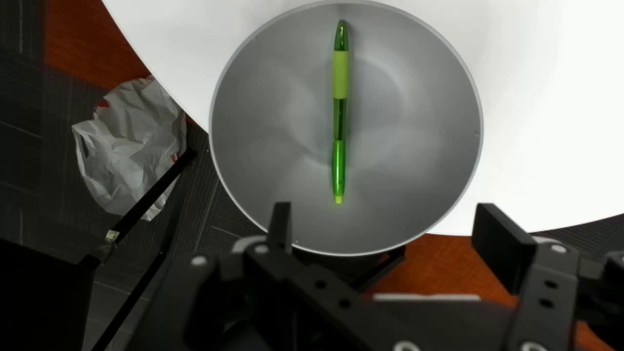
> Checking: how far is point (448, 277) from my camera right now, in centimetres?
138.2
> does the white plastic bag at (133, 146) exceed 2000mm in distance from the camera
no
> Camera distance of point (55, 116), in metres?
1.152
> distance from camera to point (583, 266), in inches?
4.4
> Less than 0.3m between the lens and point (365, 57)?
yes
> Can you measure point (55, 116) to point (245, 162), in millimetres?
1216
